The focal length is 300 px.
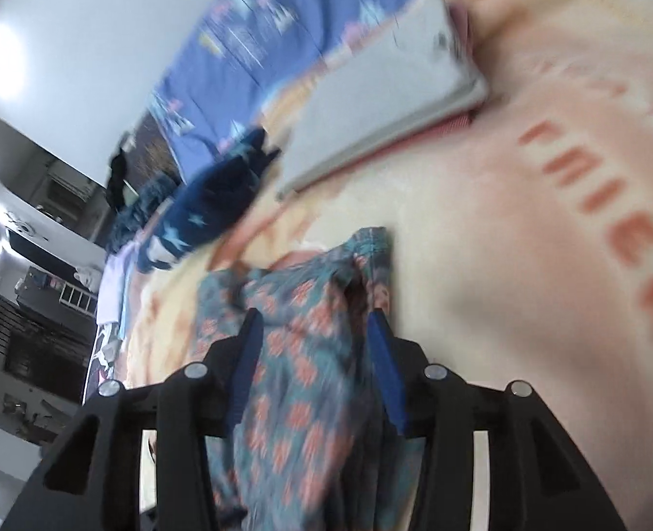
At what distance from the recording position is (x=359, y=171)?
23.2 centimetres

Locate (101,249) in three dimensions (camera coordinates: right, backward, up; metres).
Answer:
(-2.555, -2.708, 0.135)

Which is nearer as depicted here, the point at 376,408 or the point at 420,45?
the point at 376,408

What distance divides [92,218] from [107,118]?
2658 millimetres

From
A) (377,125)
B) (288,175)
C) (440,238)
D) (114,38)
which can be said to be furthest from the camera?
(114,38)

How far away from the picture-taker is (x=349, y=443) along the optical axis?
0.413 ft

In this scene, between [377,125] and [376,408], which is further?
[377,125]

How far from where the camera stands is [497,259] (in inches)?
4.93

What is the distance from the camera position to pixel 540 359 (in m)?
0.093

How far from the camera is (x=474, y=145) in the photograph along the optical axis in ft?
0.529

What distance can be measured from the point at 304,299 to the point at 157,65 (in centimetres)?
135.4

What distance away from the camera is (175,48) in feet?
2.849

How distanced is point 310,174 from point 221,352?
199mm

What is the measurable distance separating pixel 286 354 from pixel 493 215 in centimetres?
14.3

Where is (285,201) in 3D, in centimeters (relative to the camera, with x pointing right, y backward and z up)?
(-4.2, -30.1, 6.6)

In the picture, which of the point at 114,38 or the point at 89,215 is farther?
the point at 89,215

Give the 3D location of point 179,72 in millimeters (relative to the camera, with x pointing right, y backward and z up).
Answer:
(-540, -839, 706)

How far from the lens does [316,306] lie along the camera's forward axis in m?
0.179

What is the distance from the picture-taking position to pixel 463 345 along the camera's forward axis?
123 millimetres

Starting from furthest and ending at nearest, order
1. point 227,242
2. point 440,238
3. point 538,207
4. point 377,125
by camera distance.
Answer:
1. point 227,242
2. point 377,125
3. point 440,238
4. point 538,207

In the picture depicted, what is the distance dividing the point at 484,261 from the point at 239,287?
21.1cm

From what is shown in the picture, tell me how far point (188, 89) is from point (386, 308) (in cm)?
112.8

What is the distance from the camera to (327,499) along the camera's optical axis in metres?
0.119
